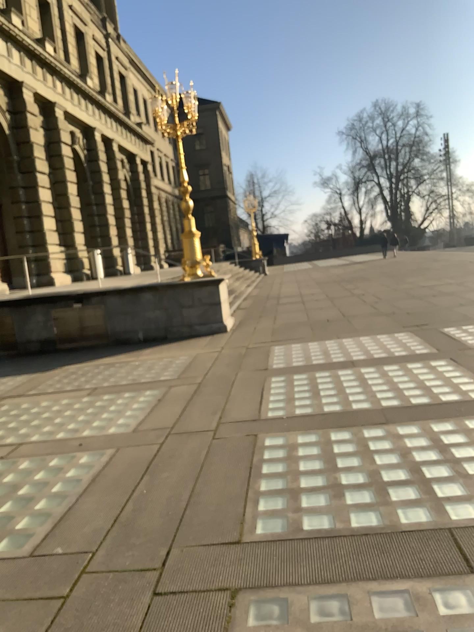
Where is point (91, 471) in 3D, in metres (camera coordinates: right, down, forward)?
(-1.12, 1.26, 4.11)

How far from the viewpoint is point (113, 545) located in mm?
3023

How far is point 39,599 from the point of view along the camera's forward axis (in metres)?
2.60

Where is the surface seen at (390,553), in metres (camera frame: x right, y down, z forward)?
(0.77, 1.22, 2.65)

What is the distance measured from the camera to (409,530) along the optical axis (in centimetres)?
282

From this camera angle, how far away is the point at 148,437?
4.72 meters

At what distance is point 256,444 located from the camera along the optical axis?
4.26 m

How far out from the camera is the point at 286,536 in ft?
9.56

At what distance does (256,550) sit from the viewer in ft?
9.18

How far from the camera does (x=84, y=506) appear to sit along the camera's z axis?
3.55m

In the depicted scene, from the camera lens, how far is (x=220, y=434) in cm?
456

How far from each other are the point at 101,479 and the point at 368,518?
78.4 inches

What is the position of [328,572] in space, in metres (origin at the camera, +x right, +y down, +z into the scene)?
(0.44, 1.26, 2.54)

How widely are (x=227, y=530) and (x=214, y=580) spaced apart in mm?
457
